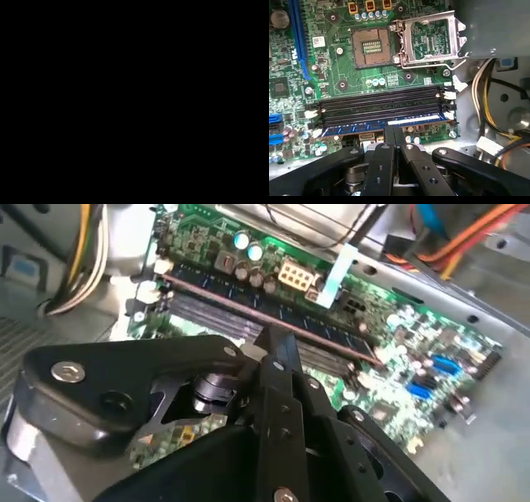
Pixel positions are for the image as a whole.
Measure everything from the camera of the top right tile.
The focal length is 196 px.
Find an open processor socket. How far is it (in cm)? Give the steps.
Position in the image: (371, 47)
Endpoints: (369, 28), (373, 66)
Size in pixels = √((373 − 369)² + (66 − 28)²) = 38 px
Actual size ≈ 4.1 cm
Depth = focal length × actual size ÷ size in pixels = 196 × 4.1 ÷ 38 = 21.1 cm
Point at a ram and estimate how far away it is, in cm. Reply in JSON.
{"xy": [349, 128], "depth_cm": 20.9}
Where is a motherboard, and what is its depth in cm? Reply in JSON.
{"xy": [338, 71], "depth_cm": 22.0}
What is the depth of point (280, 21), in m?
0.210
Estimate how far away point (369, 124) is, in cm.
21.3
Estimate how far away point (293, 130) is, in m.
0.225
